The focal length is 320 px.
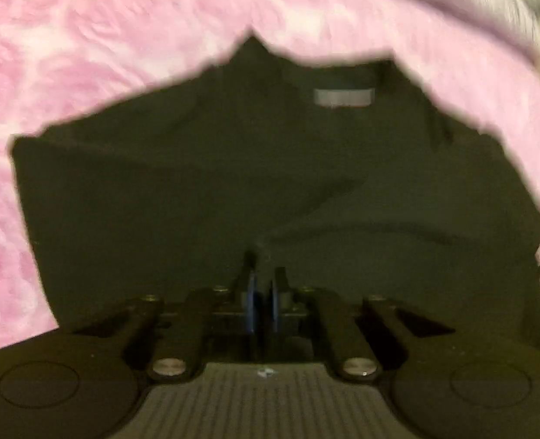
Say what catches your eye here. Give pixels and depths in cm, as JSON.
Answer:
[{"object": "black shirt", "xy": [228, 179], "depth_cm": 19.7}]

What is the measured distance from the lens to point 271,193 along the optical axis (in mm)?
205

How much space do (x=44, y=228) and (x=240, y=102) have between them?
0.509ft

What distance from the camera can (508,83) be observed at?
21.87 inches

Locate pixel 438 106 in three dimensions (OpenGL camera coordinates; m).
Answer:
(0.187, 0.122, -0.309)

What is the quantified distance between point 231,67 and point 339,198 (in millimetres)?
126

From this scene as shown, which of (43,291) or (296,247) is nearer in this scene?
(43,291)

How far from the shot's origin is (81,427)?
4.0cm

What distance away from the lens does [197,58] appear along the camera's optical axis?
0.245 metres

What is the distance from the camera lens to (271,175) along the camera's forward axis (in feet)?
0.686

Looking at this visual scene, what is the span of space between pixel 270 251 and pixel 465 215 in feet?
0.669

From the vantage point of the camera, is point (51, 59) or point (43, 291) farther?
point (51, 59)

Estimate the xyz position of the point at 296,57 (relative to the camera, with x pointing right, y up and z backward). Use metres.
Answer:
(0.027, 0.157, -0.287)

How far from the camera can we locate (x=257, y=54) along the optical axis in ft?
0.752

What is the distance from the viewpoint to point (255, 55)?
22.8 centimetres

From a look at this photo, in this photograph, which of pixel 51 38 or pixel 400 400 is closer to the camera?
pixel 400 400

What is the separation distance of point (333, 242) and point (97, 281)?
5.58 inches

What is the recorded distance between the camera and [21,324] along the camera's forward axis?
13.4cm
